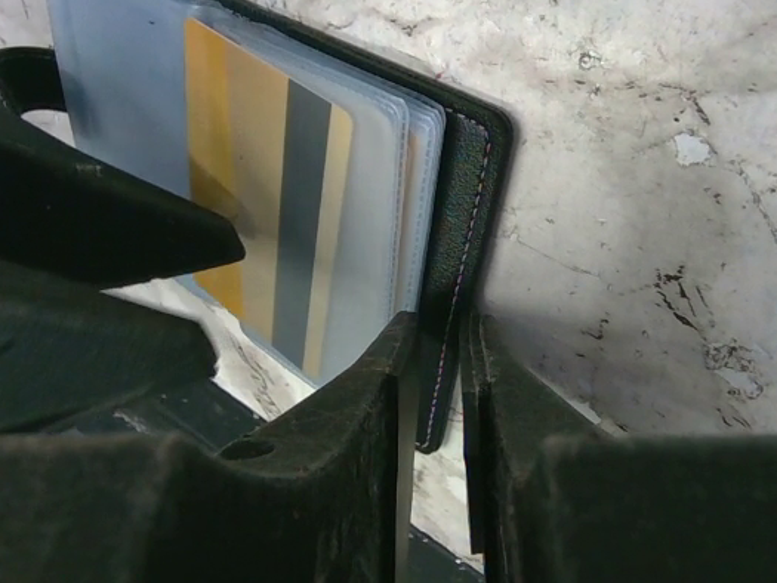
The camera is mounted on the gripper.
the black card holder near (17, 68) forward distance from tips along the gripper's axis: 0.09 metres
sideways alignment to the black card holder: left by 0.13 metres
